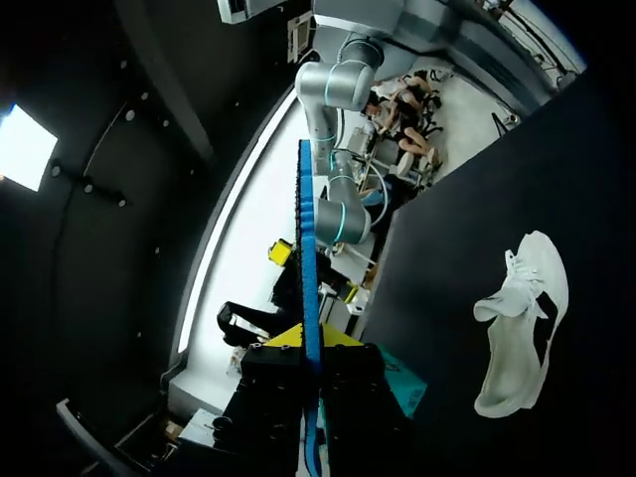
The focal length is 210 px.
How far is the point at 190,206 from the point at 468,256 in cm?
343.3

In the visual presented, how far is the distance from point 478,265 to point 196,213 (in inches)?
132.52

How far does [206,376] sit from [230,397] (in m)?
0.63

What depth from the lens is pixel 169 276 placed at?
8.790 ft

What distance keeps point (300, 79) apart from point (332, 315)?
310.5cm

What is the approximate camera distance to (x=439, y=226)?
60.2 cm

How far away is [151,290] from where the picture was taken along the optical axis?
8.448 ft

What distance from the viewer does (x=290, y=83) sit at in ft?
10.69

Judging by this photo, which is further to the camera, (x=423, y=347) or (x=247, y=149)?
(x=247, y=149)

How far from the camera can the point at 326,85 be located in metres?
0.39

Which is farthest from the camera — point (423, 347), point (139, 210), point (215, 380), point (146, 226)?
point (215, 380)

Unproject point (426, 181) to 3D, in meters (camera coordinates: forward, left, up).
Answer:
(2.363, -1.431, 0.806)

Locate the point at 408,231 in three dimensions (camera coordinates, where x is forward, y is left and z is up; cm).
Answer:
(84.2, -40.0, 5.4)

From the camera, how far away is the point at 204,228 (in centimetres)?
283.2

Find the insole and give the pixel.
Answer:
(306, 258)

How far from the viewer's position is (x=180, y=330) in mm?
2530

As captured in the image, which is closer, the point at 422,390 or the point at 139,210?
the point at 422,390

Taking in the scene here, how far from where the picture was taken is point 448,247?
0.52m
